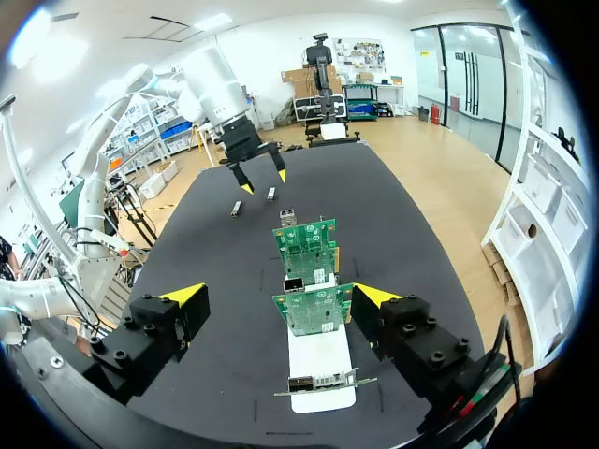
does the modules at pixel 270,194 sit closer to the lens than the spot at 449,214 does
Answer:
Yes
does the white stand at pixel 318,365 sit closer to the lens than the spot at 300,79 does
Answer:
Yes
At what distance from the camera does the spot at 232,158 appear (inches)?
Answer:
Approximately 16 in
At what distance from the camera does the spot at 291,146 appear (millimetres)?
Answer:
Approximately 2570 mm
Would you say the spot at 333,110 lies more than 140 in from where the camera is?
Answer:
No
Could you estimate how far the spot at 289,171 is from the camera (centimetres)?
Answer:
Approximately 60 cm
